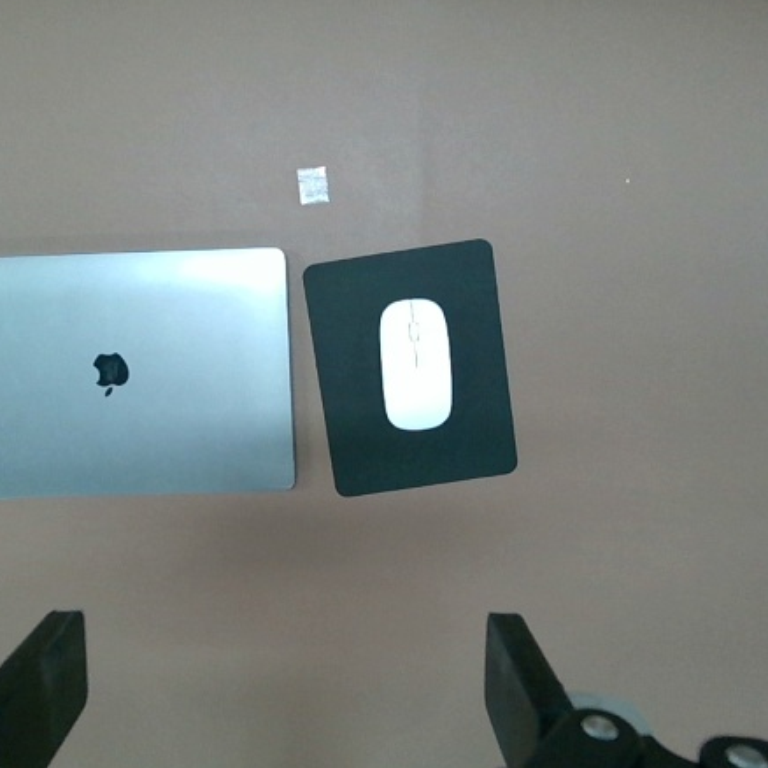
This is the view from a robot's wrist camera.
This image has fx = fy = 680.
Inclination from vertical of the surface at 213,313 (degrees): 89
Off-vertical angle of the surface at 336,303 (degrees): 90
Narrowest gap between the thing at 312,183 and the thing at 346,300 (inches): 1.9
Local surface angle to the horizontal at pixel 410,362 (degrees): 0
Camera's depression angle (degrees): 80
